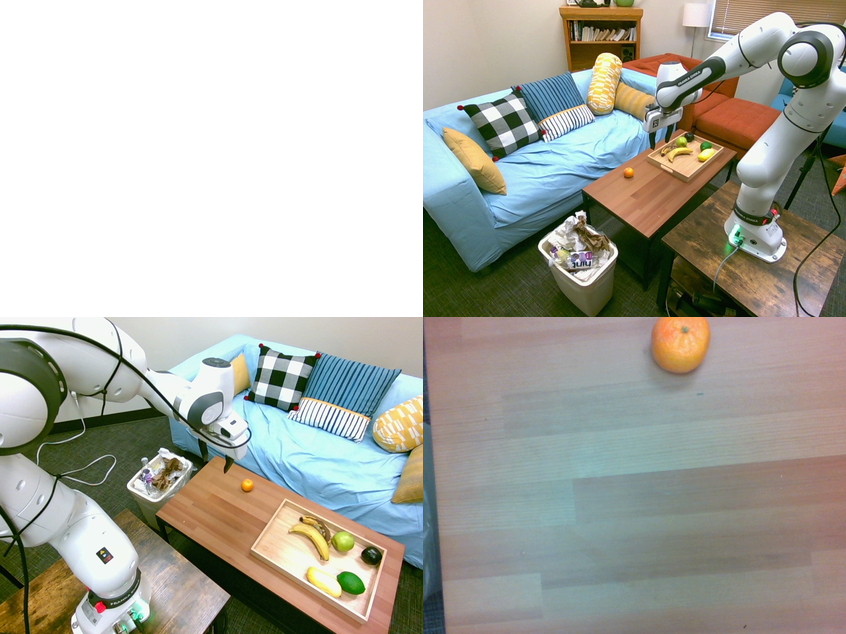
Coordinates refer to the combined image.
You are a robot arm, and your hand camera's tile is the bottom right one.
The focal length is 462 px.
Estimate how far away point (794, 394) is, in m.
0.415
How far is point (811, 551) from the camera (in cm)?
40.7
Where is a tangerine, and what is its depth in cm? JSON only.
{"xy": [679, 344], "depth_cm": 39.1}
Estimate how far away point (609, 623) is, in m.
0.409
